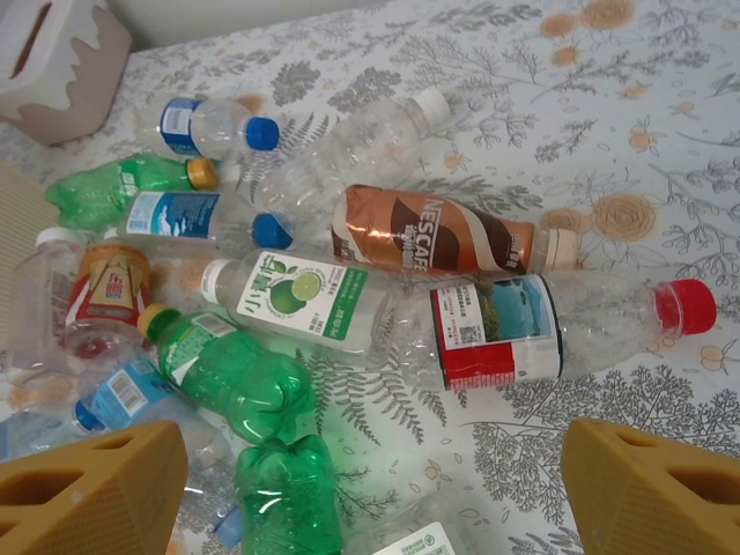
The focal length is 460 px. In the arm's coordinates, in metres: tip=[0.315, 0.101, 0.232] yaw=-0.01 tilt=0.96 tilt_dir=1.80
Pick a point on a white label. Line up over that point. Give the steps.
White label: pixel (430, 540)
Where the gripper would land: (489, 479)
Error right in the picture: about -0.030 m
Error up in the picture: about -0.030 m
Picture right, in the arm's axes = (cos(yaw), sin(yaw)) = (cos(-0.01), sin(-0.01)) = (1.000, -0.010)
Picture up, in the arm's axes = (-sin(yaw), cos(yaw)) = (0.010, 1.000)
Move = error right * picture right + error up * picture up = -0.030 * (1.000, -0.010) + (-0.030) * (0.010, 1.000) = (-0.030, -0.030) m
Goal = tip + move = (0.315, 0.101) + (-0.030, -0.030) = (0.285, 0.071) m
Distance to move = sqrt((-0.030)^2 + (-0.030)^2) = 0.042 m
Lined up already (within 0.02 m)? 0.042 >= 0.02, so no
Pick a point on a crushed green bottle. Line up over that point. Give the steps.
Crushed green bottle: pixel (286, 482)
Where the gripper would land: (489, 479)
Error right in the picture: about -0.113 m
Error up in the picture: about -0.001 m
Picture right, in the arm's axes = (cos(yaw), sin(yaw)) = (cos(-0.01), sin(-0.01)) = (1.000, -0.010)
Picture up, in the arm's axes = (-sin(yaw), cos(yaw)) = (0.010, 1.000)
Move = error right * picture right + error up * picture up = -0.113 * (1.000, -0.010) + (-0.001) * (0.010, 1.000) = (-0.113, 0.000) m
Goal = tip + move = (0.315, 0.101) + (-0.113, 0.000) = (0.202, 0.101) m
Distance to move = sqrt((-0.113)^2 + 0.000^2) = 0.113 m
Lined up already (within 0.02 m)? 0.113 >= 0.02, so no
